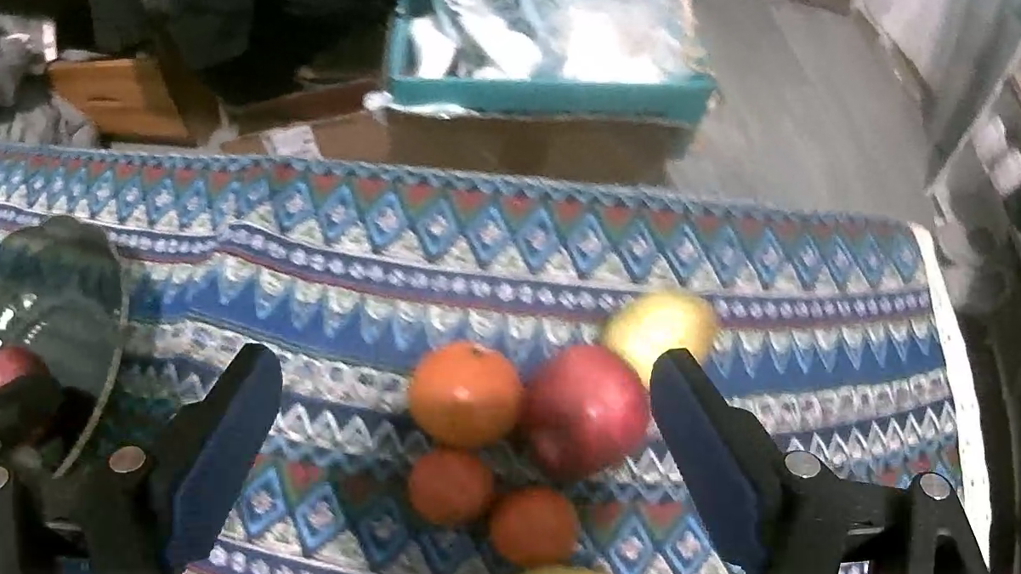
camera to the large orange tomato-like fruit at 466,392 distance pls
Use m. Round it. Around 0.26 m
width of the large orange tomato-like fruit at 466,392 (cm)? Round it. Around 6 cm
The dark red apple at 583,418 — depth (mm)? Around 243 mm
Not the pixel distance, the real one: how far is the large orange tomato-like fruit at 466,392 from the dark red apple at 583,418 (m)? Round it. Around 0.06 m
